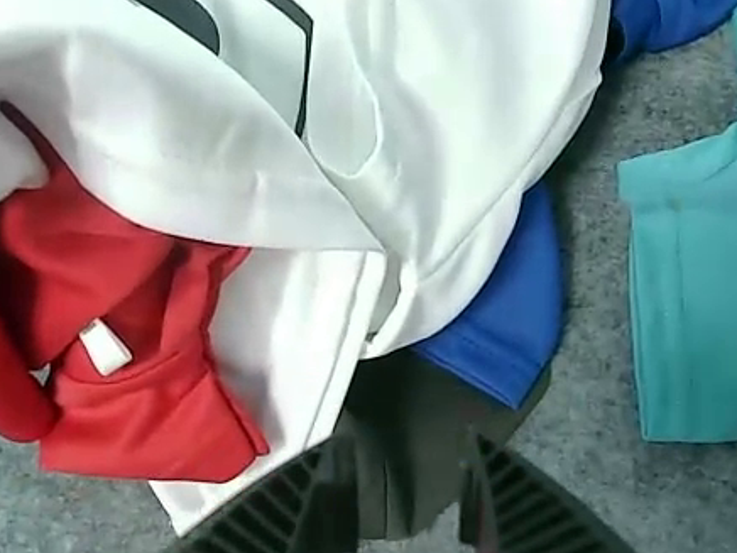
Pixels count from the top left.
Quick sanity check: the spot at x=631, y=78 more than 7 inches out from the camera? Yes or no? Yes.
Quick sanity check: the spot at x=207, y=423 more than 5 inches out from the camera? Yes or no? Yes.
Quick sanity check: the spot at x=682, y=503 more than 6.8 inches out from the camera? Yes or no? Yes.
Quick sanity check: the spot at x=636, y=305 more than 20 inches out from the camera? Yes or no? No.
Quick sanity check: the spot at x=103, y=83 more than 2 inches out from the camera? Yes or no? Yes.
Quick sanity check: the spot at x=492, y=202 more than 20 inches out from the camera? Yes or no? No.
